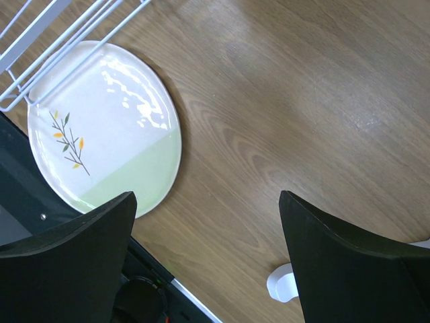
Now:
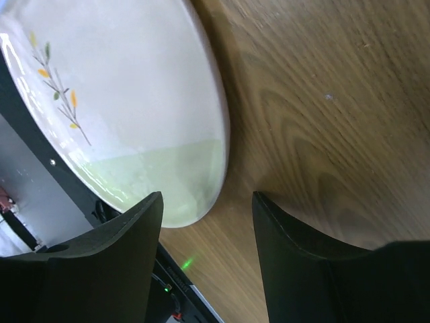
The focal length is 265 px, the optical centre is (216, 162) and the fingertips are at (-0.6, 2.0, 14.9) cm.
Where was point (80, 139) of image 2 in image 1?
[81, 174]
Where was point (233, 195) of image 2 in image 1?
[188, 166]
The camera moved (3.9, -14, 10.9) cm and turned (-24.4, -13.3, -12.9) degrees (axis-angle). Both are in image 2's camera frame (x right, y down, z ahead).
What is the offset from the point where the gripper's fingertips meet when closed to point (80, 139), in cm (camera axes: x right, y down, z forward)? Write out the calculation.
Match in image 1: (81, 174)
Lens distortion: small
Without the rotation = (81, 174) rotated by (24.4, 13.3, 12.9) degrees = (157, 36)
Parallax in y = 36 - 139 = -103 px
Pixels from centre = 36 - 162 = -126 px
Depth = (focal length · move down - pixels from centre · move ahead) / parallax = (265 · (-14) - (-126) · 10.9) / (-103) = (-3710 - (-1373.4)) / (-103) = -2336.6 / (-103) = 22.7 cm
Right of the camera ≈ -11.8 cm
Down from the camera ≈ -2.0 cm
Offset = (right, down, depth) - fingertips = (-11.8, -2.0, 22.7) - (-0.6, 2.0, 14.9) = (-11.2, -4.0, 7.8) cm
If I closed now, would that point be between the fingertips? no
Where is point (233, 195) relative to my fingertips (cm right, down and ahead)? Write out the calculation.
Match in image 1: (188, 166)
Lens distortion: small
Without the rotation = (188, 166) rotated by (24.4, 13.3, 12.9) degrees = (264, 47)
Parallax in y = 47 - 195 = -148 px
Pixels from centre = 47 - 162 = -115 px
Depth = (focal length · move down - pixels from centre · move ahead) / parallax = (265 · (-14) - (-115) · 10.9) / (-148) = (-3710 - (-1253.5)) / (-148) = -2456.5 / (-148) = 16.6 cm
Right of the camera = (x - centre x) · depth / focal length = (233 - 216) · 16.6 / 265 = 1.1 cm
Down from the camera = (y - centre y) · depth / focal length = (195 - 162) · 16.6 / 265 = 2.1 cm
Offset = (right, down, depth) - fingertips = (1.1, 2.1, 16.6) - (-0.6, 2.0, 14.9) = (1.7, 0.1, 1.7) cm
If I closed now, would that point be between the fingertips? maybe
